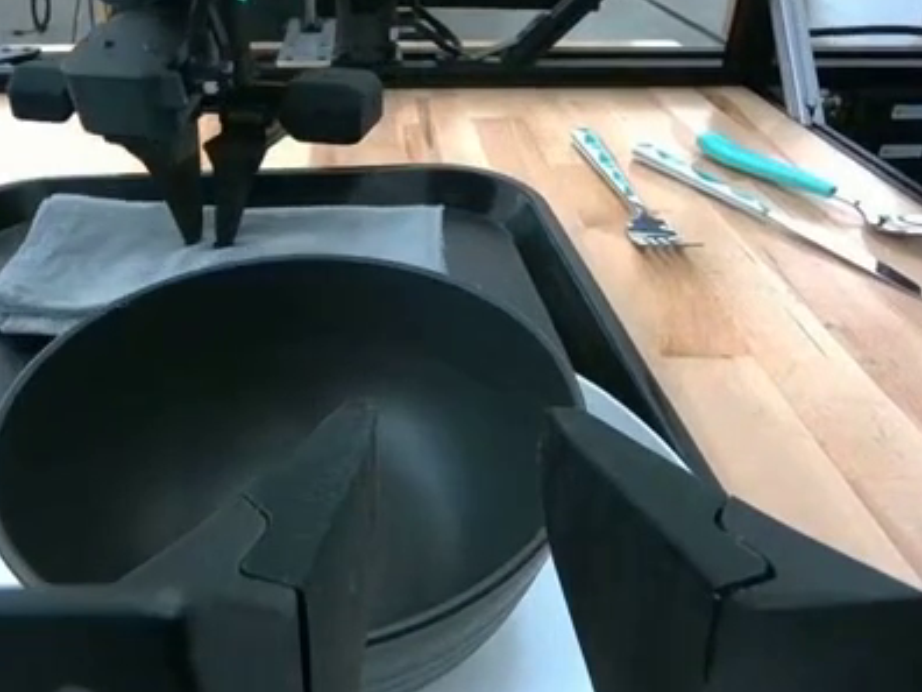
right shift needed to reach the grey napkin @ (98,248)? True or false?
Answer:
False.
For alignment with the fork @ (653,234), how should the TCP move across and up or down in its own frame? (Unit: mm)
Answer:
146 mm to the right, 63 mm down.
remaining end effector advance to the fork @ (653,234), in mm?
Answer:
~346 mm.
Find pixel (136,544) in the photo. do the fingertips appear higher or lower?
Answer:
Higher.
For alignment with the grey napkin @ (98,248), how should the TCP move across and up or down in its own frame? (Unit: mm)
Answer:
175 mm to the left, 60 mm down.
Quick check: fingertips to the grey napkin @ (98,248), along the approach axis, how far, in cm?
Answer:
~30.6 cm.
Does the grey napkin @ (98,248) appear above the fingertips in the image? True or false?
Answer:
True.
